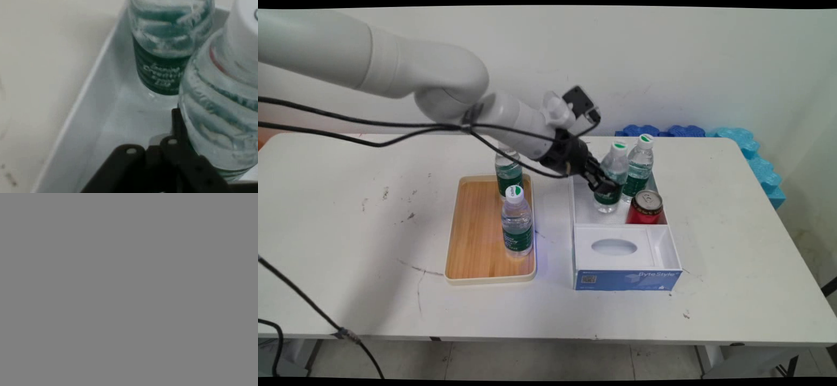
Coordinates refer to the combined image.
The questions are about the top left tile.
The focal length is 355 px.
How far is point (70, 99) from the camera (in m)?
0.341
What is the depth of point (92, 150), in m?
0.313
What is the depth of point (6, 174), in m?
0.309
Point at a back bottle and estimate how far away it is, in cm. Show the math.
Location: (168, 32)
Opposite edges: (130, 19), (212, 19)
Span in pixels = 212 - 130 = 82 px
Actual span ≈ 5.4 cm
Distance = focal length · actual span / span in pixels = 355 · 5.4 / 82 = 23.4 cm
